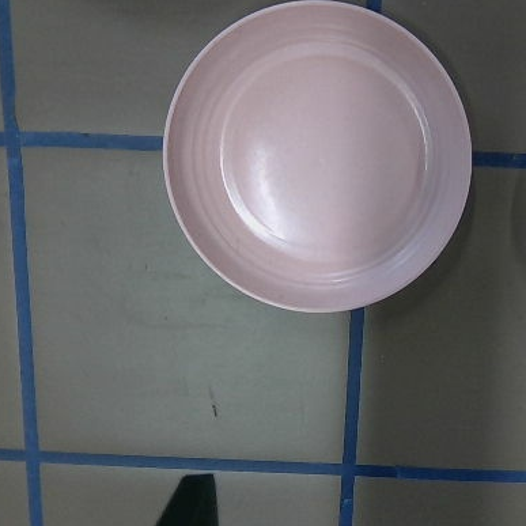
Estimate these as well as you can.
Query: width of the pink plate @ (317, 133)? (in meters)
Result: 0.203 m
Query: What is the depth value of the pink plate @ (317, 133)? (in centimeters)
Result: 43.1 cm
